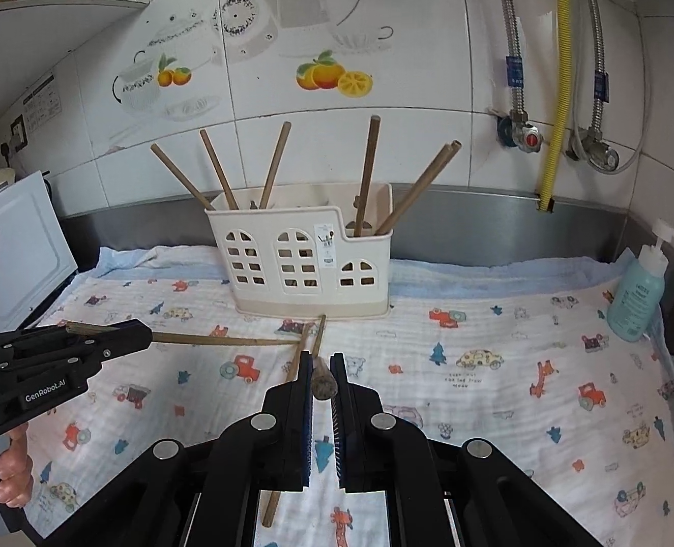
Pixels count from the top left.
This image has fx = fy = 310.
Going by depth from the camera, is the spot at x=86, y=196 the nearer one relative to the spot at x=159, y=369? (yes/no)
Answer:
No
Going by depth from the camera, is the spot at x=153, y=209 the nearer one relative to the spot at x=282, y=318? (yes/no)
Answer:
No
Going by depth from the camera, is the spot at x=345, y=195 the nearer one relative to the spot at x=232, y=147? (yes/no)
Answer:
Yes
